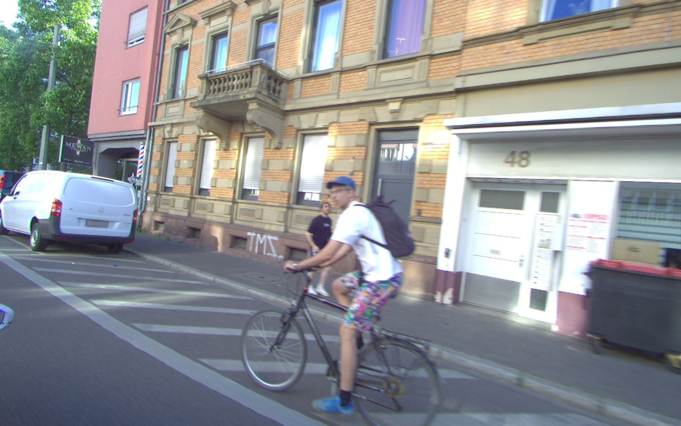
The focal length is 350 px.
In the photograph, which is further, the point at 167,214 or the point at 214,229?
the point at 167,214

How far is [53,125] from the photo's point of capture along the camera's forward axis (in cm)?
2091

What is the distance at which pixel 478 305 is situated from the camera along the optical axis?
24.1ft

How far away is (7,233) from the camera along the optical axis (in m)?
10.1

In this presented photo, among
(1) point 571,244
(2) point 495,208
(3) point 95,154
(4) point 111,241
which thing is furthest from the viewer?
(3) point 95,154

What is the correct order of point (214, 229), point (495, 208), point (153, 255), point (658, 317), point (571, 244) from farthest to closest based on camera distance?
point (214, 229) → point (153, 255) → point (495, 208) → point (571, 244) → point (658, 317)

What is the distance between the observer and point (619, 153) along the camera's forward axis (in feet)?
18.9

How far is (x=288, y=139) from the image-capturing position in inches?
399

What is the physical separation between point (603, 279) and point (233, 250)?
947 centimetres

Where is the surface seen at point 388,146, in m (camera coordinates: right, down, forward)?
(1.20, -1.90, 9.08)

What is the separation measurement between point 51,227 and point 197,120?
4855 mm

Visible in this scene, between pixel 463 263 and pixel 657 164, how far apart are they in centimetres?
351

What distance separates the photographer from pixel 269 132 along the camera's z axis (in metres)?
10.1

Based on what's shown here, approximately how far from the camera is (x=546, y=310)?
6.66 m

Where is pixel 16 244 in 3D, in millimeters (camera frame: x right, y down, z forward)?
(-8597, 543, 9245)

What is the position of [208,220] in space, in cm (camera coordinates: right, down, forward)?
(-458, -8, 1199)

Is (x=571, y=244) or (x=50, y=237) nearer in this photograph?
(x=571, y=244)

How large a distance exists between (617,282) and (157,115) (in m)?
15.8

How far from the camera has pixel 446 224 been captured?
24.1 ft

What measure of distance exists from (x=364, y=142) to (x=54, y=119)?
22.0 meters

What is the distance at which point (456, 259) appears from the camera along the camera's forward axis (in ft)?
23.4

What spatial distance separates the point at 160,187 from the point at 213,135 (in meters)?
4.49

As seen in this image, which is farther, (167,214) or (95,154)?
(95,154)
